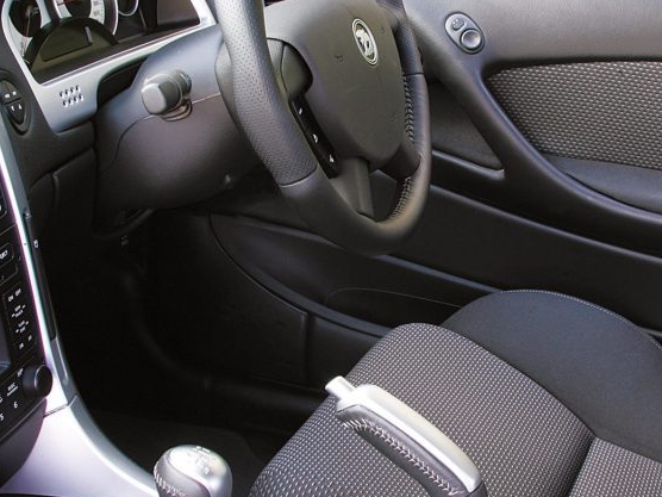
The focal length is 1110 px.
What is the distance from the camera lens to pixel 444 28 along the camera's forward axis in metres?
1.91

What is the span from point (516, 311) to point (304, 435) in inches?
16.4

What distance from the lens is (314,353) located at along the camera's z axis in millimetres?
2013

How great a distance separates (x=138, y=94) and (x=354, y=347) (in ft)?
2.23

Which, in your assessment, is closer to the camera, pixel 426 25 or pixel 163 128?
pixel 163 128

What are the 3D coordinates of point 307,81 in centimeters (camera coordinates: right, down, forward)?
(-3, -20, 131)

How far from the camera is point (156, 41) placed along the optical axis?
5.57 feet

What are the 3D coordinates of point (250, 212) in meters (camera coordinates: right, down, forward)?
(-0.14, -0.06, 1.99)

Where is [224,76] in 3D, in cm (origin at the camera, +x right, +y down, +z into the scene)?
(-13, -21, 133)

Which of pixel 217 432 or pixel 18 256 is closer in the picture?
pixel 18 256

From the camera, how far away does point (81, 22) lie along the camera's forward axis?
1604 mm

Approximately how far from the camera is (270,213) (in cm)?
197

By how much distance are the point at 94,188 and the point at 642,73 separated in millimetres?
896

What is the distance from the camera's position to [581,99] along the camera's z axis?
1.86 metres

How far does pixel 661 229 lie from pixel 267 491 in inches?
35.5

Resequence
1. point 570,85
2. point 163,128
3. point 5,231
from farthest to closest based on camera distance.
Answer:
point 570,85 → point 163,128 → point 5,231

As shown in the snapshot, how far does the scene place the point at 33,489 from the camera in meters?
1.34

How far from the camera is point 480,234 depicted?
1.95m

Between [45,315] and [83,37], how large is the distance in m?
0.49

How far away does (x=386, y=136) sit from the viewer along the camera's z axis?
1.40 meters

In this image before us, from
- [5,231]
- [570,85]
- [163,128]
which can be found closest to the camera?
[5,231]

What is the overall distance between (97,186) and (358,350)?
1.95 feet
